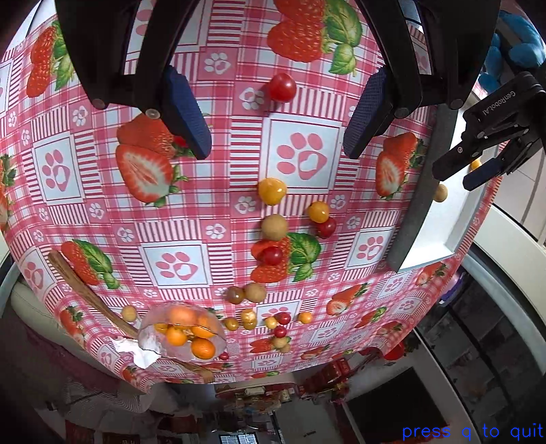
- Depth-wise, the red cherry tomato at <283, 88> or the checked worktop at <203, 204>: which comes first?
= red cherry tomato
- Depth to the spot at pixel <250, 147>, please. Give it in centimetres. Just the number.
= 16.6
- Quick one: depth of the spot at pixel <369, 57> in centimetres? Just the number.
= 14.4
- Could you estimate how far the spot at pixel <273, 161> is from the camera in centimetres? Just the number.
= 17.8
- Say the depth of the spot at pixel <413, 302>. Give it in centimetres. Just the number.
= 44.6
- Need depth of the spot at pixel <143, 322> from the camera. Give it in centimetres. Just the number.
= 19.0
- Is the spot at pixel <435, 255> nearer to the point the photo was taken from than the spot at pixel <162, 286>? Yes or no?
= No.
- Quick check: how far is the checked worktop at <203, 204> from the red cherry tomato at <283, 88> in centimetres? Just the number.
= 11.7
